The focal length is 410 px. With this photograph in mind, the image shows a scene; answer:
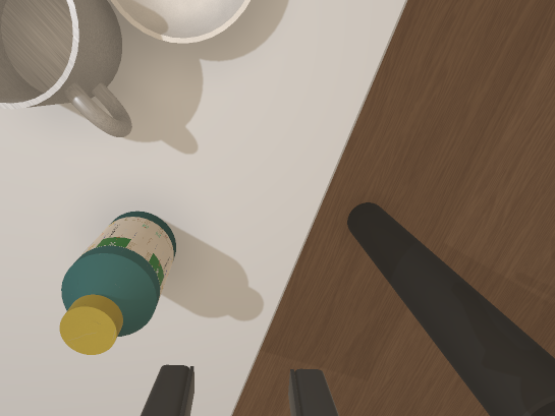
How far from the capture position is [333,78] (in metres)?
0.30

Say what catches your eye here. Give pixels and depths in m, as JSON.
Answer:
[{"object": "mug", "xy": [19, 35], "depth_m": 0.273}, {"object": "bottle", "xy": [116, 282], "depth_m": 0.227}]

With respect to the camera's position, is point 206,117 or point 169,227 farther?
point 169,227

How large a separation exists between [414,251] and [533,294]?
1.964 feet

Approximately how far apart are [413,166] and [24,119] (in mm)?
840

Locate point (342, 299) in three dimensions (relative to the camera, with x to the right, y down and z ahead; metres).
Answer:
(0.164, 0.234, 1.056)

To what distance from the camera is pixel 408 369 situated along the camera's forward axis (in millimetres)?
1136

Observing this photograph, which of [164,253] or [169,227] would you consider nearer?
[164,253]

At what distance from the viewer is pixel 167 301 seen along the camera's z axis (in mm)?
343

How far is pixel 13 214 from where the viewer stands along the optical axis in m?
0.31

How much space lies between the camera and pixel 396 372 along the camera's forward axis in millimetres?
1135

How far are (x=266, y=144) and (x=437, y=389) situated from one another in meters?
1.11

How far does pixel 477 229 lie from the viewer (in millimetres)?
1032

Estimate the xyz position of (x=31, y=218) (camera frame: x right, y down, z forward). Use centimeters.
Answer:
(-19.5, 0.8, 31.2)

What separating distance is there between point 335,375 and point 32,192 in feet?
3.30

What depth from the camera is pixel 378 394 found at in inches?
45.33

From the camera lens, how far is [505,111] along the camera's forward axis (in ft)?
3.14
